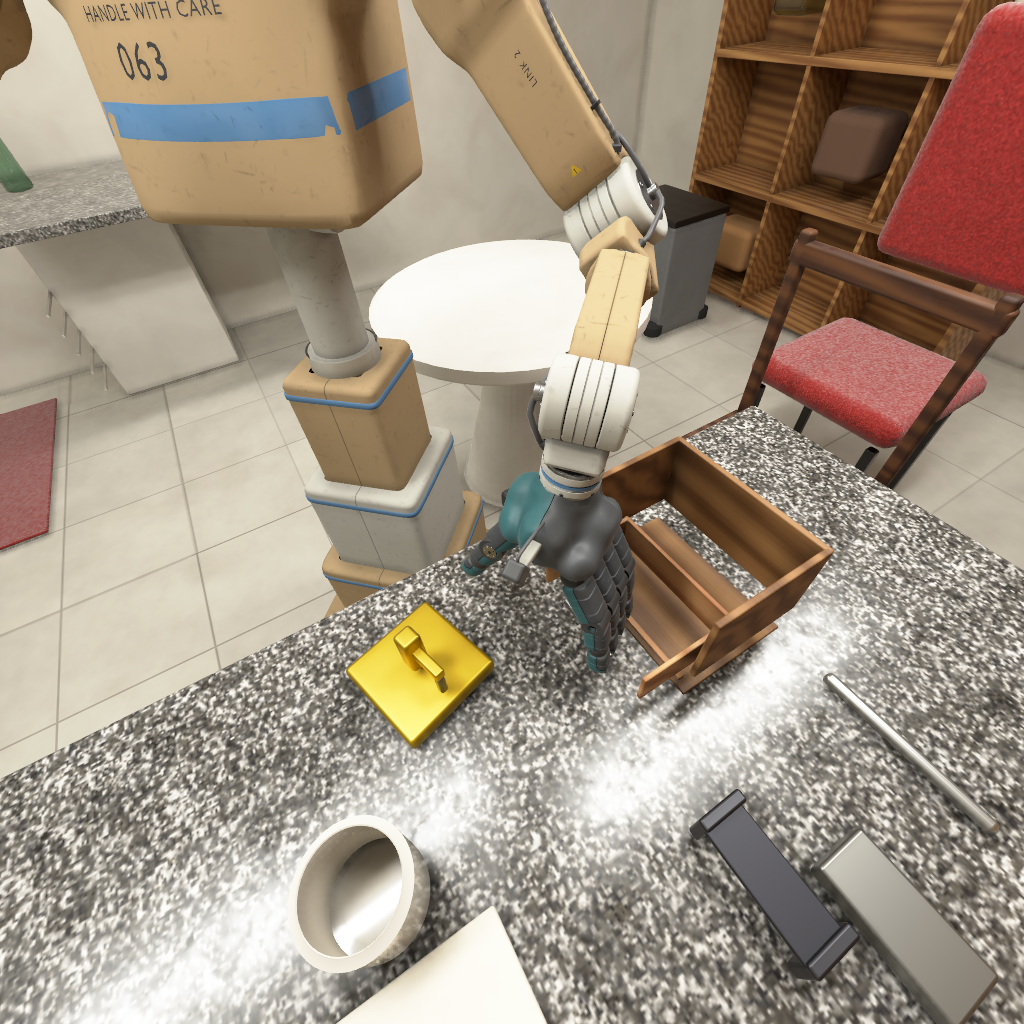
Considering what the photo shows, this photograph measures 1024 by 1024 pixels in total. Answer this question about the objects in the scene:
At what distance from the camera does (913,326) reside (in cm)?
242.7

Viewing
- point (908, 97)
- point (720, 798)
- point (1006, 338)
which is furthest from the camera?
point (1006, 338)

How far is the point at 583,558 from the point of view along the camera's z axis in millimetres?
460

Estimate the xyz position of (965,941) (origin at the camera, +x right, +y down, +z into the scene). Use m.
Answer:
(0.370, 0.351, 0.400)

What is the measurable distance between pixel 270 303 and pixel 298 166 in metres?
2.963

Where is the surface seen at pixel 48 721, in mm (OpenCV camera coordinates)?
(-1376, 622, 1455)

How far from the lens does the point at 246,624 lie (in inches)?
64.50

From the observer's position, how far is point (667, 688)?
1.881ft

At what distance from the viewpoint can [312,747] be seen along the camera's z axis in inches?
21.68

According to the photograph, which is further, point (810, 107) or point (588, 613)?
point (810, 107)

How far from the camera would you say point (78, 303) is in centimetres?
226.3

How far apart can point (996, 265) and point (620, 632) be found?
159.3cm

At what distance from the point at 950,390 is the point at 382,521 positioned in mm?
1163

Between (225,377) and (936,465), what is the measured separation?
3.378m

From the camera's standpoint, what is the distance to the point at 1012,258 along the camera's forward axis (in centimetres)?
127.9

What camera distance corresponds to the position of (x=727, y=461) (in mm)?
819

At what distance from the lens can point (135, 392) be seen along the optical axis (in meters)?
2.608

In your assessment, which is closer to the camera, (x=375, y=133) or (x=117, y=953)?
(x=117, y=953)

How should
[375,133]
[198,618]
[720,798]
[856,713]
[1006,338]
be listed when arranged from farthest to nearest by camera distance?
[1006,338], [198,618], [375,133], [856,713], [720,798]

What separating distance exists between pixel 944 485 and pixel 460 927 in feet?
7.488

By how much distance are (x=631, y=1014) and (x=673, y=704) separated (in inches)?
10.38

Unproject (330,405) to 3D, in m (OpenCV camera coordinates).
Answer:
(-0.319, -0.187, 0.860)

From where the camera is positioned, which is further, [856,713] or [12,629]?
[12,629]
